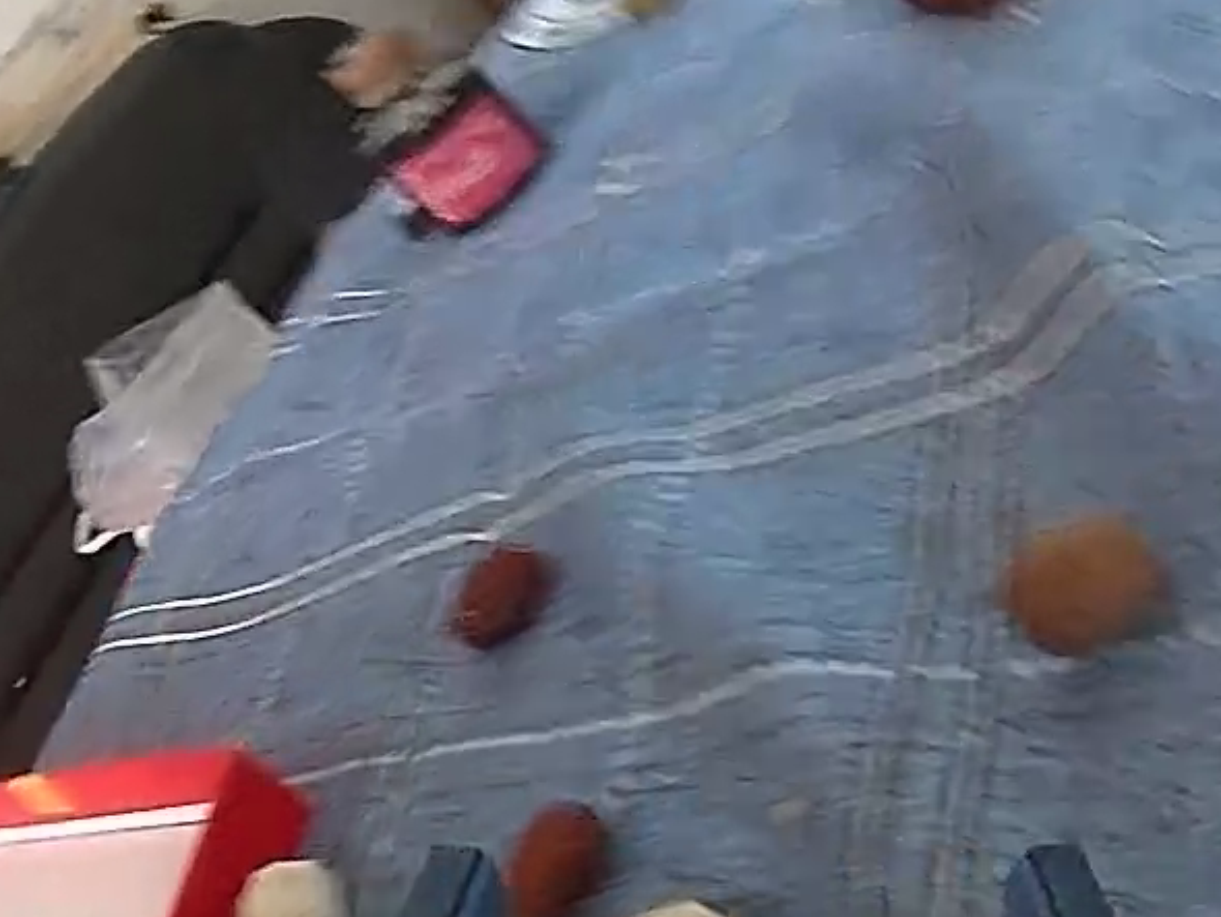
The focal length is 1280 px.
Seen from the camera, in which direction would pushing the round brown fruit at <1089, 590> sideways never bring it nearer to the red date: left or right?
Right.

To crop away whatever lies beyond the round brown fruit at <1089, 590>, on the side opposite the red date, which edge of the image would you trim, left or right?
Right.

